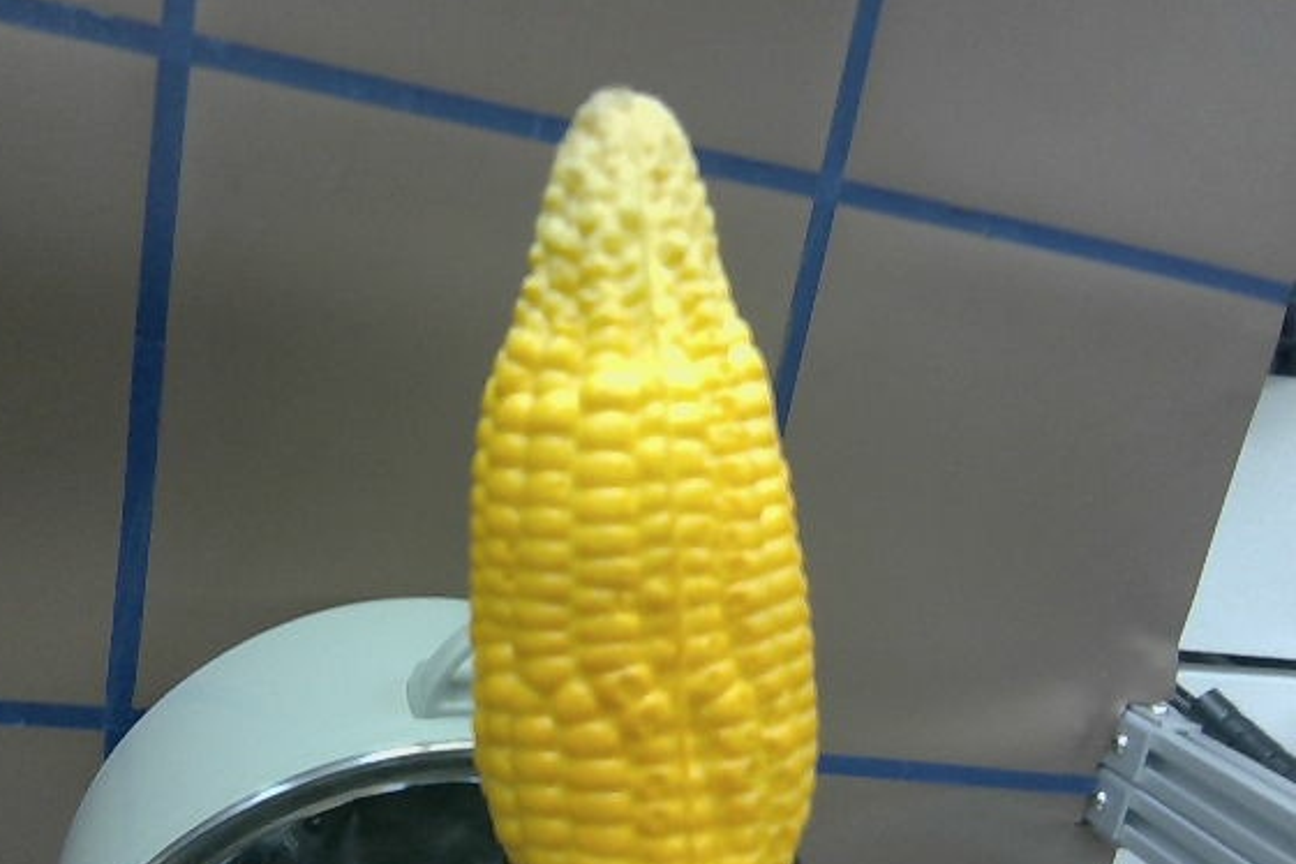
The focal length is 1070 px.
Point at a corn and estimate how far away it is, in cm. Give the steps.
Location: (645, 738)
Edges: (473, 593), (803, 581)
Size in the image = sqrt((803 - 473)**2 + (593 - 581)**2) = 330 px
True size ~ 4.1 cm
Depth = focal length * true size / size in the image = 1070 * 4.1 / 330 = 13.3 cm
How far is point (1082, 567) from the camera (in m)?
0.488
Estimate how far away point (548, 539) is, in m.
0.127
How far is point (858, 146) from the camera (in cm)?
41.2
